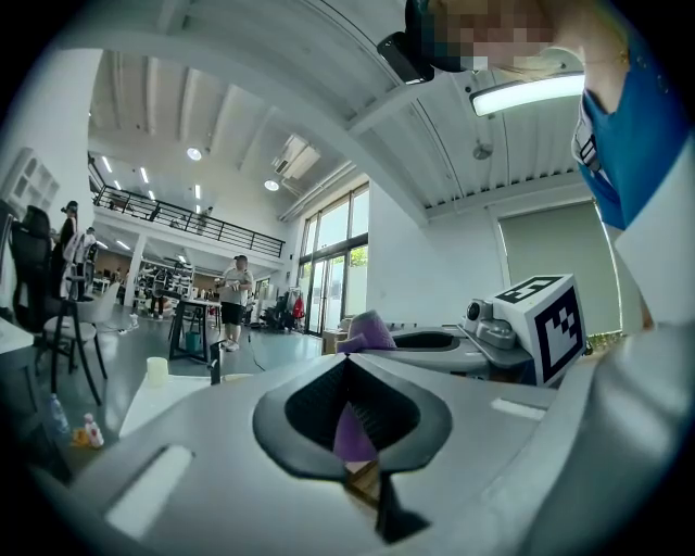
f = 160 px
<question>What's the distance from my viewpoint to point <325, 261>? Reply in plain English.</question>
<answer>The estimated depth of point <325, 261> from the camera is 5.15 m.</answer>
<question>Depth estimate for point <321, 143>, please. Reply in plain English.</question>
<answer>From the look of it, point <321, 143> is 4.04 m from the camera.</answer>
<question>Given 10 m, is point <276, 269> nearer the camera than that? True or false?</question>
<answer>true</answer>
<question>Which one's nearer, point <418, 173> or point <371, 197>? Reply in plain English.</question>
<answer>Of point <418, 173> and point <371, 197>, the shallower in depth is point <418, 173>.</answer>
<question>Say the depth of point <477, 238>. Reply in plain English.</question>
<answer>The camera is separated from point <477, 238> by 2.09 m.</answer>
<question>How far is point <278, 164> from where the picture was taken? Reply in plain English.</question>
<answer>The camera depth at point <278, 164> is 4.24 m.</answer>
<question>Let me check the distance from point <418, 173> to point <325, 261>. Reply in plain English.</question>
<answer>Going straight from point <418, 173> to point <325, 261> covers 3.76 m.</answer>
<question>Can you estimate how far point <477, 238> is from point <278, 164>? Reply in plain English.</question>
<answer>Point <278, 164> and point <477, 238> sit about 5.37 m from each other.</answer>
